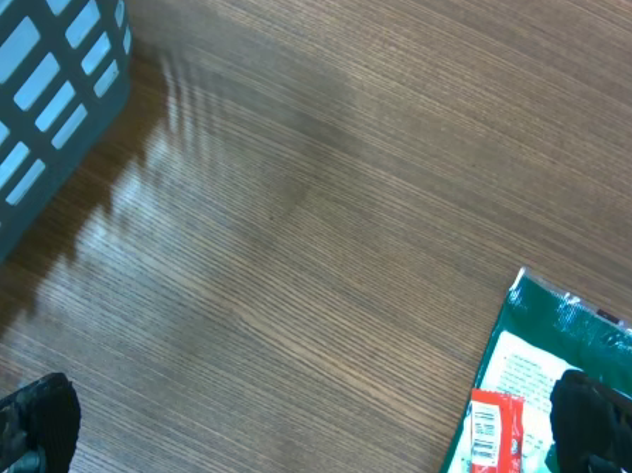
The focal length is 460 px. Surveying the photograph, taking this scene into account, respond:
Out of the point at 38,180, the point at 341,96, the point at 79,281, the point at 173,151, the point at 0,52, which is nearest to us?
the point at 0,52

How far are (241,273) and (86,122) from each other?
0.125m

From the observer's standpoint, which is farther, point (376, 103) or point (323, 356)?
point (376, 103)

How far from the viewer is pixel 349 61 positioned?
336mm

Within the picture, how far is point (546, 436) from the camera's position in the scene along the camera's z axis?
0.893 ft

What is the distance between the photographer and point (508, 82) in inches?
13.54

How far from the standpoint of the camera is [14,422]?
0.074m

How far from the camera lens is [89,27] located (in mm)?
221

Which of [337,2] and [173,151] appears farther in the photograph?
[337,2]

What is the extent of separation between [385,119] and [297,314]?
15.0cm

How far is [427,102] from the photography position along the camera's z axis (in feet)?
1.091

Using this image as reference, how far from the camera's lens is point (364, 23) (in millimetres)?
346

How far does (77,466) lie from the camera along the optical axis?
25.0cm

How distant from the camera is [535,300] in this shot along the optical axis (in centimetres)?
29.8

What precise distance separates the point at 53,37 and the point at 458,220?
251 millimetres

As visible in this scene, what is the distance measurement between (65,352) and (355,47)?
11.07 inches

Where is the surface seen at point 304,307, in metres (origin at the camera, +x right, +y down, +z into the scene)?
(-0.007, 0.044, 0.285)

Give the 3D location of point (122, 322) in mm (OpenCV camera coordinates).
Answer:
(-115, 51, 272)

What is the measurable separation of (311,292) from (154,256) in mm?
100

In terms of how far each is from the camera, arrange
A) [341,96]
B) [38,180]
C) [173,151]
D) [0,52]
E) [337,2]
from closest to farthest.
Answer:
[0,52], [38,180], [173,151], [341,96], [337,2]

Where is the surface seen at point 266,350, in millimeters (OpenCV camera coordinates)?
(-30, 69, 276)

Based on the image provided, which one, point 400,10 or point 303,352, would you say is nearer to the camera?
point 303,352

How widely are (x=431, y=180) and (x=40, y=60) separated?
0.771 feet
